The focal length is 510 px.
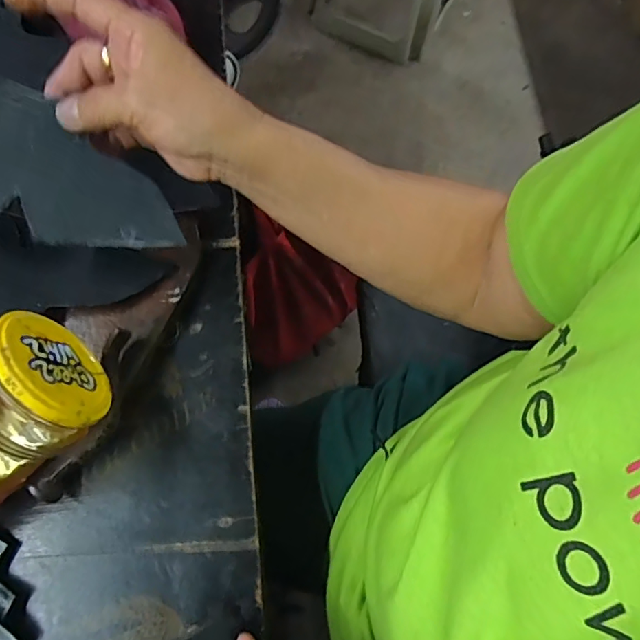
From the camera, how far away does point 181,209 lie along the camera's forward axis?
0.368m

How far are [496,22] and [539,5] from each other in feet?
0.454

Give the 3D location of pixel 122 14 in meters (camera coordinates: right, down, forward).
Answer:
(-0.113, -0.171, 0.297)

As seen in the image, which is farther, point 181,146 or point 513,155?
point 513,155

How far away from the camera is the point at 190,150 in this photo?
0.305m

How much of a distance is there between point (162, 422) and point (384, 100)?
1.205 m

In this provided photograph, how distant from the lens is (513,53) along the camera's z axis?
1.427 m

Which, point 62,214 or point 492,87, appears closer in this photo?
point 62,214

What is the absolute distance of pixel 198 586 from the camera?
305mm

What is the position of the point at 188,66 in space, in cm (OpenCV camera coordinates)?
(-7.6, -14.2, 29.9)

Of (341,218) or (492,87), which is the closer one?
(341,218)

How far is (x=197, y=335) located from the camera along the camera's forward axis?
0.367m

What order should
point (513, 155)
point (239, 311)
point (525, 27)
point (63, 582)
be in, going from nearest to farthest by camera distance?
1. point (63, 582)
2. point (239, 311)
3. point (513, 155)
4. point (525, 27)

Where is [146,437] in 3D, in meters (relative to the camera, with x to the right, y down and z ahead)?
(-0.120, 0.082, 0.334)

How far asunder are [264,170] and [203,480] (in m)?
0.204

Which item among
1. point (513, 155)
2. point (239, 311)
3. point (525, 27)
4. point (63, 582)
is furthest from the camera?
point (525, 27)

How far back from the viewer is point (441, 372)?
0.478 m

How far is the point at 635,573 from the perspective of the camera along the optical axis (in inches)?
7.36

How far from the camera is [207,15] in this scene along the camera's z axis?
0.475 meters

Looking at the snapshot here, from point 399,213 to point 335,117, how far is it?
125.0cm

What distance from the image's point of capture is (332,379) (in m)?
1.149

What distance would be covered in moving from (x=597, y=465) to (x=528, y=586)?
0.201 feet

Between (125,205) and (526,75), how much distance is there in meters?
1.373
